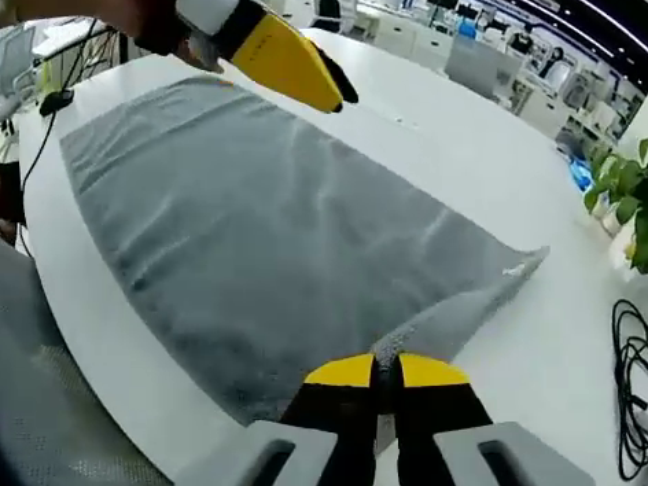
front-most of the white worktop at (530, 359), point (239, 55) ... point (239, 55)
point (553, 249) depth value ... 34.5 cm
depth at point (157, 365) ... 18.2 cm
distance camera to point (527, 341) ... 24.0 cm
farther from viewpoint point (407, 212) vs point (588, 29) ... point (588, 29)
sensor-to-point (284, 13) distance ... 331.7 cm
